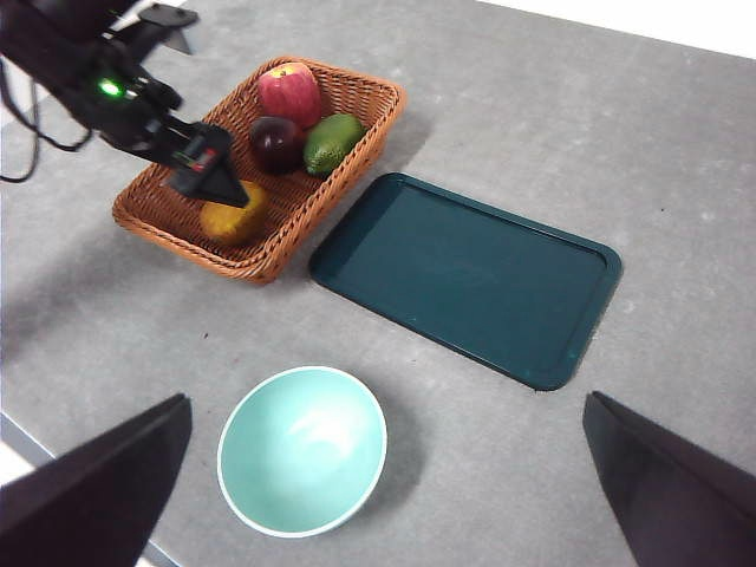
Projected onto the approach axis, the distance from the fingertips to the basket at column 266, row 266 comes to 33.6cm.
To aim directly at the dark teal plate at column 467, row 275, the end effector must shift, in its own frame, down.
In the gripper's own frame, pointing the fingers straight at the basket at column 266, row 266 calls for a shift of 10.6cm left and 8.4cm down.
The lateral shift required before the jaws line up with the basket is 10.6cm left.
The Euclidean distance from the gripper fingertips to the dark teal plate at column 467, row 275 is 39.1cm.
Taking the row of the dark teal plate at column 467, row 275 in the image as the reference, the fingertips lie below it.
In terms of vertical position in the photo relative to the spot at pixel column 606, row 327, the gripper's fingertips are further down.
